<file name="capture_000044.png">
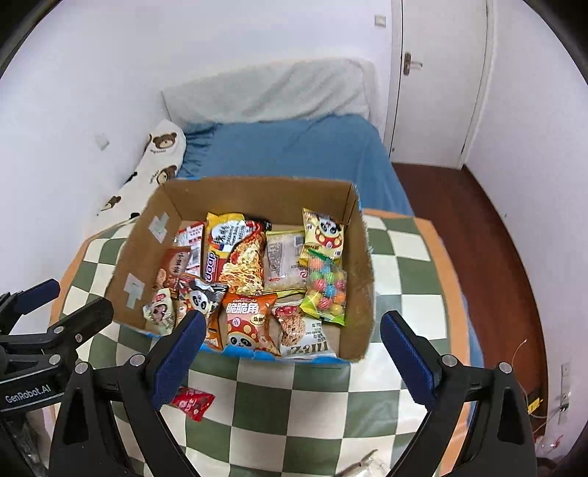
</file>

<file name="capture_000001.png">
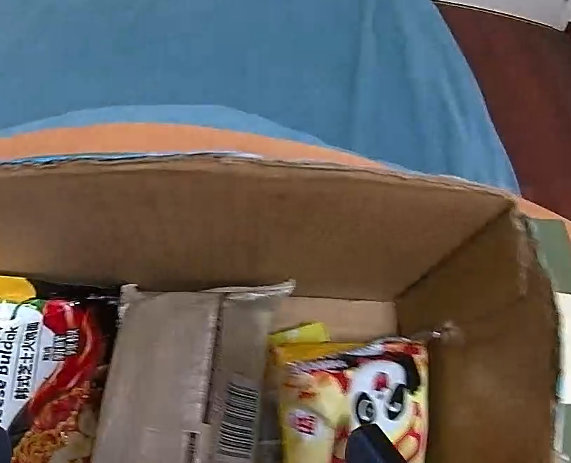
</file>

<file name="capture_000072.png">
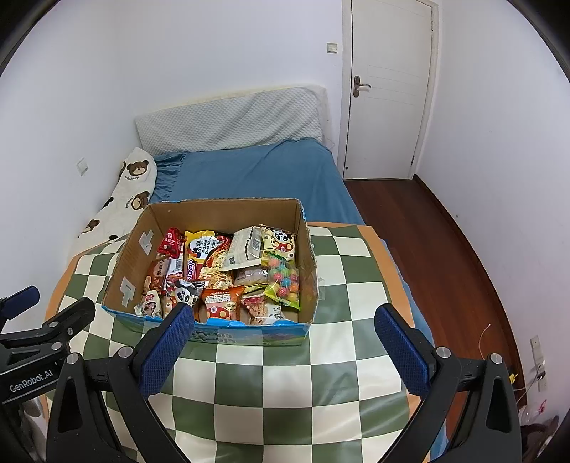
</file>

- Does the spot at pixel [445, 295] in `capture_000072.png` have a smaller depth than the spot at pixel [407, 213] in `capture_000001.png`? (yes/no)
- no
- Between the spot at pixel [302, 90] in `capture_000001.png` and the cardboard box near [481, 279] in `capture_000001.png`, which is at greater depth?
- the spot at pixel [302, 90] in `capture_000001.png`
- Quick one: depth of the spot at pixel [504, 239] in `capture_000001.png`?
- 12.7cm
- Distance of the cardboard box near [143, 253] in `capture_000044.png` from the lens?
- 32.3cm
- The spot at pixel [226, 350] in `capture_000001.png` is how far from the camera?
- 14.5cm
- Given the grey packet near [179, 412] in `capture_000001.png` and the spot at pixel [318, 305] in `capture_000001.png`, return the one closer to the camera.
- the grey packet near [179, 412] in `capture_000001.png`
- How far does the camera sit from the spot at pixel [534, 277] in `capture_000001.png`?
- 11.4cm
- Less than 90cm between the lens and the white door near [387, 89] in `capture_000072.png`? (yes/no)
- no
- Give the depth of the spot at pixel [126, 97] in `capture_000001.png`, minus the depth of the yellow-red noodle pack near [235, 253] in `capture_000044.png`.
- 36.2cm
